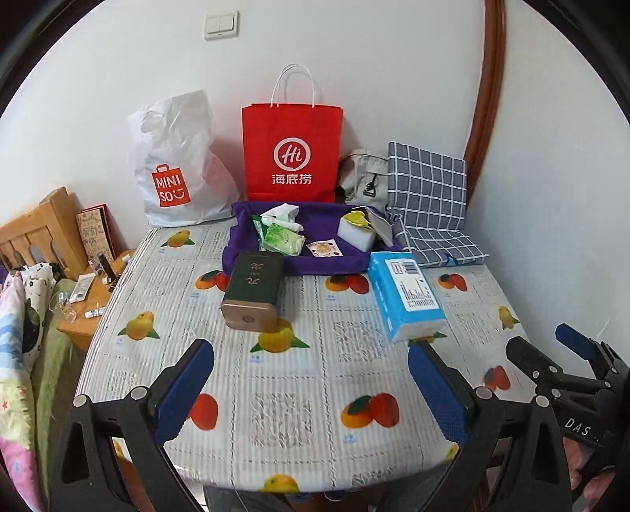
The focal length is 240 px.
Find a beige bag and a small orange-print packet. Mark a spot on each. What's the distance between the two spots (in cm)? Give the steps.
Beige bag: at (360, 177), depth ~ 59.2 cm
Small orange-print packet: at (325, 249), depth ~ 50.9 cm
Offset in the image plane ~ 22.5 cm
Depth offset = 59.2 - 50.9 = 8.3 cm
Total distance = sqrt(offset in the image plane**2 + depth offset**2) = sqrt(22.5**2 + 8.3**2) = 24.0 cm
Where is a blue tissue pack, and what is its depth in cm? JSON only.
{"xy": [408, 294], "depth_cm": 36.5}
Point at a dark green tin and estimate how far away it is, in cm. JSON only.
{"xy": [254, 291], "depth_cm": 34.3}
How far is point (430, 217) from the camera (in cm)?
57.7
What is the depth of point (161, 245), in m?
0.49
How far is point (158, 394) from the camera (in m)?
0.07
